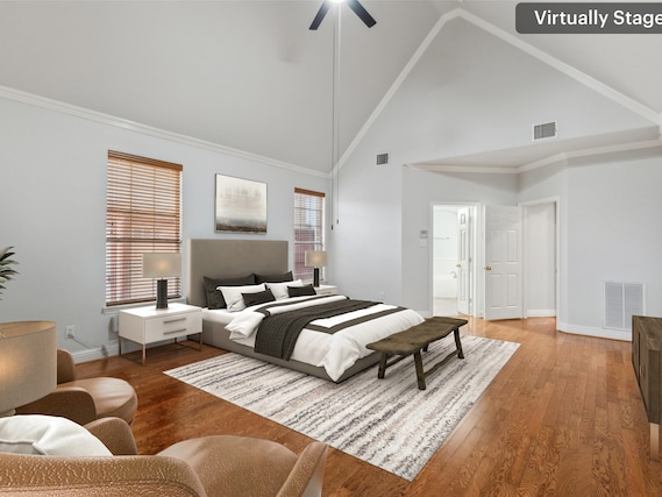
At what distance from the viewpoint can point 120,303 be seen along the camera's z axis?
4146 mm

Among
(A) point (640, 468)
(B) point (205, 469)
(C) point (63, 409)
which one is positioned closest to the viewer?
(B) point (205, 469)

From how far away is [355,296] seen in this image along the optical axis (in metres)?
6.80

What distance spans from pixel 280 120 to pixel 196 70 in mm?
1570

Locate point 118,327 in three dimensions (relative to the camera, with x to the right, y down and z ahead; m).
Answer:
(-2.45, 0.91, 4.10)

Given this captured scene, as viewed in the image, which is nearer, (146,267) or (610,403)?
(610,403)

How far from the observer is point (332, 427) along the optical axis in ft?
8.16

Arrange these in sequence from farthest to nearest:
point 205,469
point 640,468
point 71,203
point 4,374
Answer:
point 71,203 → point 640,468 → point 205,469 → point 4,374

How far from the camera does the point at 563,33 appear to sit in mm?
3967

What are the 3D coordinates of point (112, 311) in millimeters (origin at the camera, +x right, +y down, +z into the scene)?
(-2491, 713, 4056)

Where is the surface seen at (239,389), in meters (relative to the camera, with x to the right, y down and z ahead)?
(-0.81, 1.23, 3.13)

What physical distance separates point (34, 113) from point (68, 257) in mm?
1445

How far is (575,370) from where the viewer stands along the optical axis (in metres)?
3.69

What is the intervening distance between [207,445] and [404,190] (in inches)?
209

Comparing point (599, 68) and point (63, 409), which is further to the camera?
point (599, 68)

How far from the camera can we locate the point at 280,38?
14.2ft

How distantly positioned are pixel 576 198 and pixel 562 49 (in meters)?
2.03

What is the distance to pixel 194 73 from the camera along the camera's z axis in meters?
4.11

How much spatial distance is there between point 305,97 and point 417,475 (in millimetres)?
4934

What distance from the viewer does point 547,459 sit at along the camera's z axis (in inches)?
85.0

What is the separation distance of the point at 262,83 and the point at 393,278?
12.1 feet

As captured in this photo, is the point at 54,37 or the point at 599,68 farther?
the point at 599,68

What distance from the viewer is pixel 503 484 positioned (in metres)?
1.92
